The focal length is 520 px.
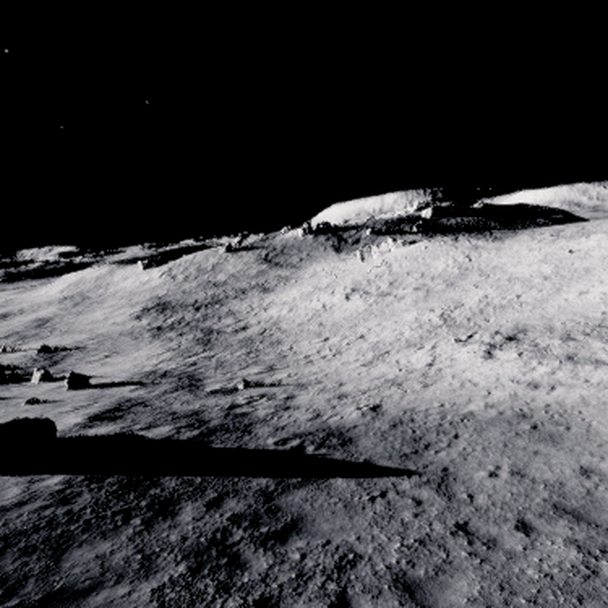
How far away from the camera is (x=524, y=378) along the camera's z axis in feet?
69.0

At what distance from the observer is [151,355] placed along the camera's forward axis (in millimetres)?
45367

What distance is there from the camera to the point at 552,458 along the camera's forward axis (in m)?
13.0

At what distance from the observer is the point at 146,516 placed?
399 inches

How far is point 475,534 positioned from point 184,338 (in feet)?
151

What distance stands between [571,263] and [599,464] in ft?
116

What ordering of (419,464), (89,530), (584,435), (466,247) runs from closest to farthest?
(89,530), (419,464), (584,435), (466,247)

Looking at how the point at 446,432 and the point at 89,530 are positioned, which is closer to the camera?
the point at 89,530

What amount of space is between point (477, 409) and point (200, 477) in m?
9.56

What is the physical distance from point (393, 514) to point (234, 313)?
2236 inches

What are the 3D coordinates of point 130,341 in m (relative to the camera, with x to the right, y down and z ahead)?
(-18.82, 4.05, 54.74)

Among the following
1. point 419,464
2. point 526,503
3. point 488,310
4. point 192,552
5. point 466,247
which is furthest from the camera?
point 466,247

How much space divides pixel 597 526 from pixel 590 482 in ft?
6.64

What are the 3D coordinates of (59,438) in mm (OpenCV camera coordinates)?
(-8056, 4419, 16576)

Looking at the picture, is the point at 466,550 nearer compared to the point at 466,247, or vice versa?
the point at 466,550

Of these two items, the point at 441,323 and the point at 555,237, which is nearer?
the point at 441,323

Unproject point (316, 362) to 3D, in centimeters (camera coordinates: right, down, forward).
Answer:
(71, 370, 3325)

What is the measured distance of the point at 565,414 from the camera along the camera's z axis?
637 inches

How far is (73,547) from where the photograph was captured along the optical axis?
29.2 feet

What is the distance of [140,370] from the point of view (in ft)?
127

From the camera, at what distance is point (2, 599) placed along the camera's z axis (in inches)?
290

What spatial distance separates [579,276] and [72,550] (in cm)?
4007

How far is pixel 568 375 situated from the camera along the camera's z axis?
20419 millimetres
